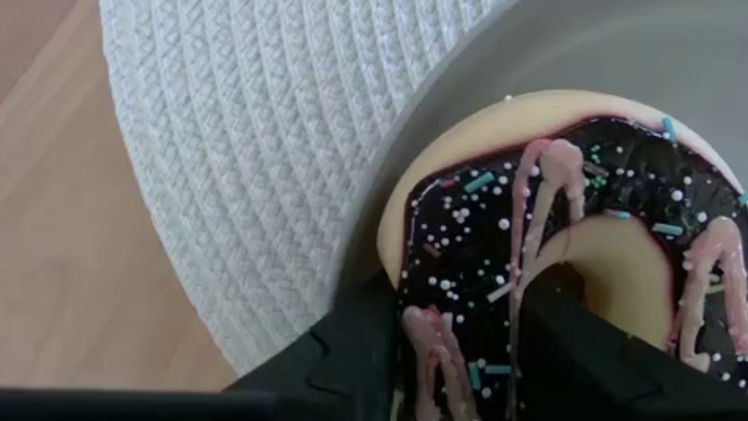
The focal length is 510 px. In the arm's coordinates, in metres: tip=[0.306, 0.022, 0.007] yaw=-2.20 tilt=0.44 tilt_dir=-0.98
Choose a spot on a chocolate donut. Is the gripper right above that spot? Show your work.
Chocolate donut: at (573, 278)
Where the gripper would land: (436, 293)
Offset right in the picture ≈ 0.026 m
Offset up in the picture ≈ 0.004 m
Picture right, in the arm's axes = (cos(yaw), sin(yaw)) = (cos(-2.20), sin(-2.20)) = (-0.589, -0.808)
Picture up, in the arm's axes = (-sin(yaw), cos(yaw)) = (0.808, -0.589)
Move = offset right × picture right + offset up × picture up = 0.026 × (-0.589, -0.808) + 0.004 × (0.808, -0.589) = (-0.012, -0.023) m
New position = tip + move = (0.306, 0.022) + (-0.012, -0.023) = (0.294, -0.001) m
Length of the move = √((-0.012)² + (-0.023)²) = 0.026 m
Lined up (within 0.02 m)? 0.026 ≥ 0.02, so no
